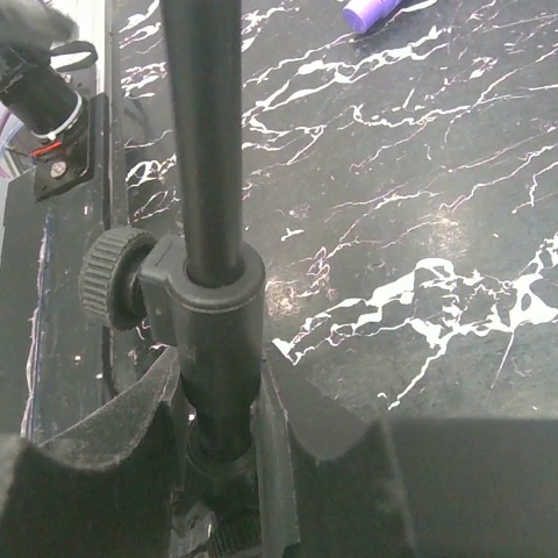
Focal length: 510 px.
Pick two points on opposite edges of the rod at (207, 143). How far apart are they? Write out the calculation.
Actual size ≈ 1.0 cm
Opposite edges: (176, 144), (240, 143)
Size in pixels = √((240 - 176)² + (144 - 143)²) = 64 px
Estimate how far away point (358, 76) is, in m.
0.385
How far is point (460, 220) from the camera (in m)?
0.294
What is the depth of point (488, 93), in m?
0.325
